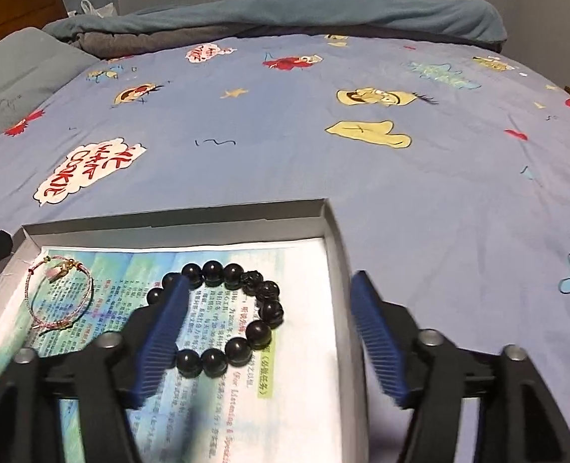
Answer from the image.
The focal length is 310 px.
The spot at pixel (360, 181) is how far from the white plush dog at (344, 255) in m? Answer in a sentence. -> This photo doesn't show any white plush dog.
Could you check if the shallow grey box at (180, 215) is closer to the camera than 0.46 meters? -> Yes
If I'm looking through this camera, how far away is the blue cartoon-print bedsheet at (421, 175) in m? Answer in a sentence. -> The blue cartoon-print bedsheet at (421, 175) sits about 0.273 meters away.
The spot at pixel (82, 336) or the can at (316, 349), which one's closer? Answer in a sentence. -> This photo doesn't show any can.
